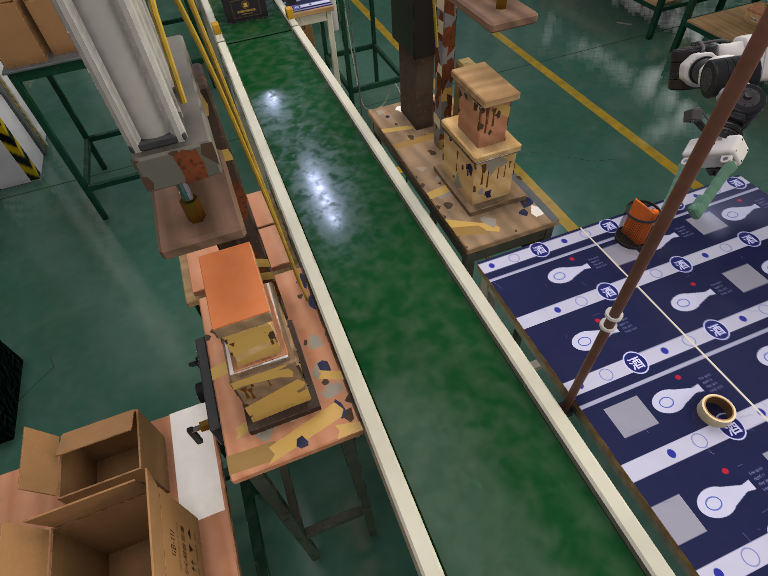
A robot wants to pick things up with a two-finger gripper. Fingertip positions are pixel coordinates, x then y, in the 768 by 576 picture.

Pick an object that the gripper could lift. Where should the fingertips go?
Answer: [[695, 397], [734, 428]]

